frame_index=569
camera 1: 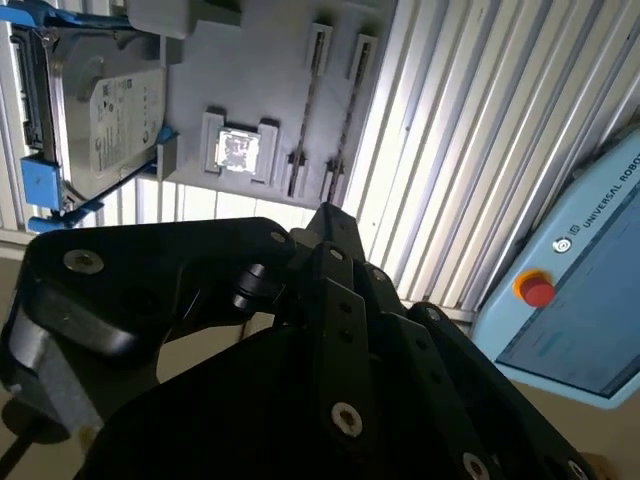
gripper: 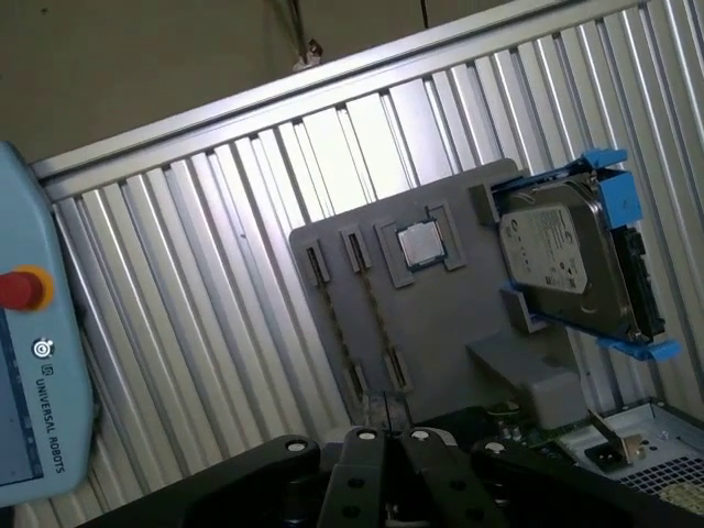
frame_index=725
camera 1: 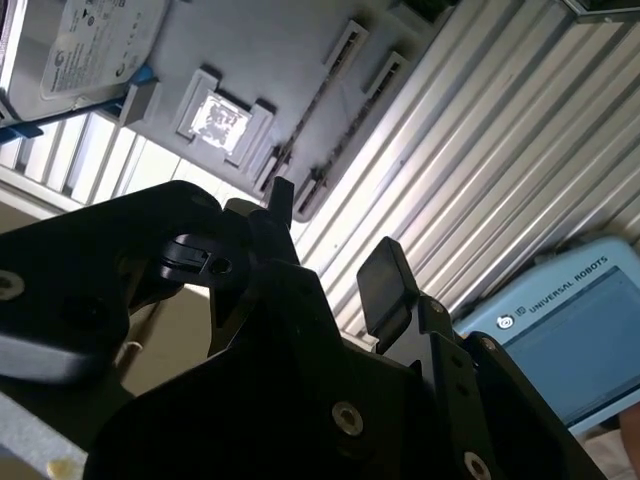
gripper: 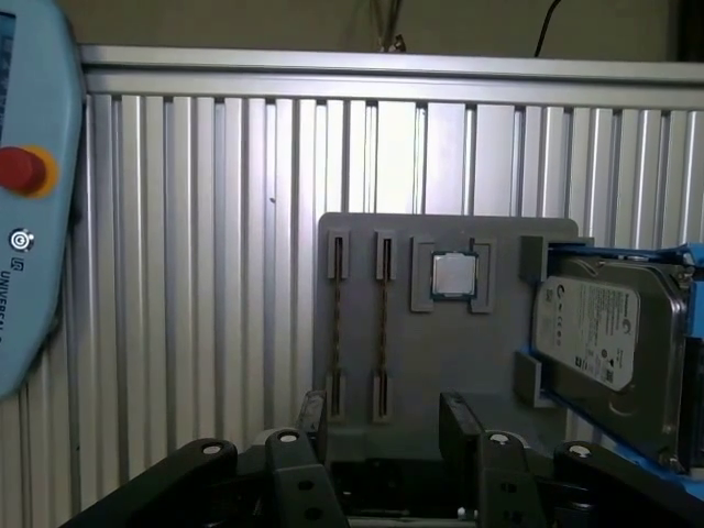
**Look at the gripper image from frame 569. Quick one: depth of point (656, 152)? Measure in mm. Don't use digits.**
Three hundred eighty-four millimetres.

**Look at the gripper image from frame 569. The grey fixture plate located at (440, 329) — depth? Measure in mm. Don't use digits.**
Three hundred eighty millimetres.

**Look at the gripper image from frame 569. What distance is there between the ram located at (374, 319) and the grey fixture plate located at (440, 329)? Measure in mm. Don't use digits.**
Fifty-nine millimetres.

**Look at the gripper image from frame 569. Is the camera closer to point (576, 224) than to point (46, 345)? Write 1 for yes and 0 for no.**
1

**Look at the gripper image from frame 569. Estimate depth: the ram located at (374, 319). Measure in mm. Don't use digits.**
Three hundred seventy-seven millimetres.

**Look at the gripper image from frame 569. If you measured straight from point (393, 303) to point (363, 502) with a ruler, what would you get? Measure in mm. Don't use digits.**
Two hundred ninety-five millimetres.

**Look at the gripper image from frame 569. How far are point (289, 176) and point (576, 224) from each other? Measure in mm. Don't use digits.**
Two hundred twenty-eight millimetres.

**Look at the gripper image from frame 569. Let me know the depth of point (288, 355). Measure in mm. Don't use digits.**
Three hundred eighty-five millimetres.

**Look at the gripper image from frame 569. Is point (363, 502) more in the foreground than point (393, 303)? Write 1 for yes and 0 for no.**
1

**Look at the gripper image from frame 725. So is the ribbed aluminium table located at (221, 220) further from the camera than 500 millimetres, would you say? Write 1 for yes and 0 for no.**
0

